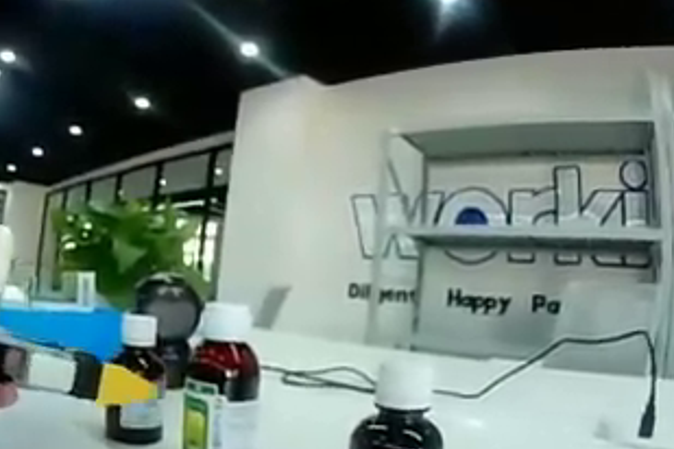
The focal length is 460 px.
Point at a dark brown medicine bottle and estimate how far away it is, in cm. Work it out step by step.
Location: (219, 389)
Edge pixels: (184, 393), (258, 393)
Span in the image = 258 - 184 = 74 px
True span: about 4.6 cm
Depth = focal length * true span / span in the image = 460 * 4.6 / 74 = 28.6 cm
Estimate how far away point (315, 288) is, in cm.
332.5
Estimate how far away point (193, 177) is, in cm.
489.7
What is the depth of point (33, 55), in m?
3.33
